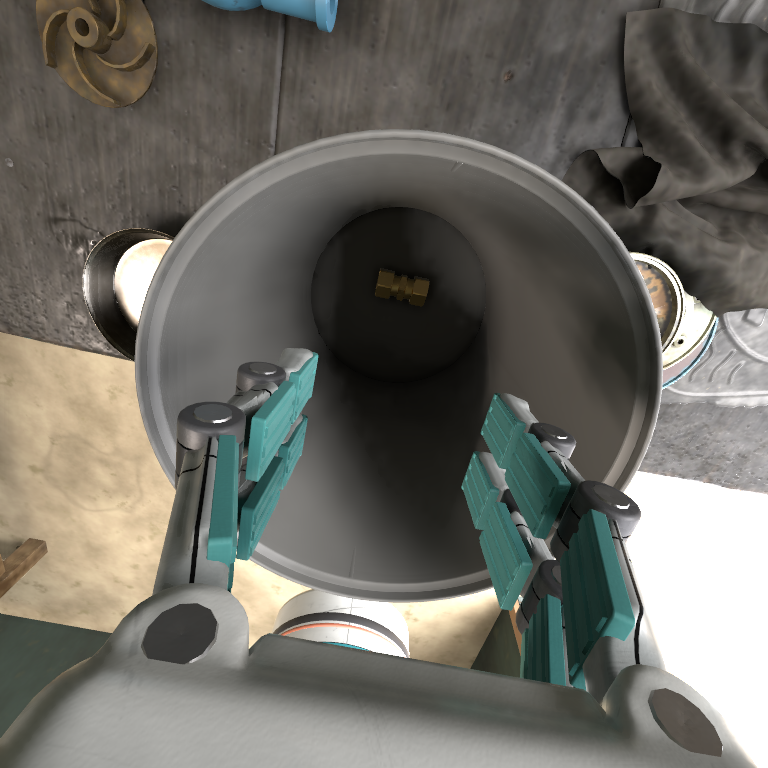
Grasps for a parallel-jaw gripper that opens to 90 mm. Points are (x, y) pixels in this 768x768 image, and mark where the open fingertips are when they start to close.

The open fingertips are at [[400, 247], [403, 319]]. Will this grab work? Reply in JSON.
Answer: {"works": false, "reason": "blocked"}

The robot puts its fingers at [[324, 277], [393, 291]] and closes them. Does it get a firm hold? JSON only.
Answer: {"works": false, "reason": "finger_hits_object"}

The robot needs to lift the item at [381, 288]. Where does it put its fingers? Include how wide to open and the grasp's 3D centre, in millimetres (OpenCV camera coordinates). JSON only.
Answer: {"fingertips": [[363, 278], [440, 292]], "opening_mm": 83, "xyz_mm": [19, -105, 408]}

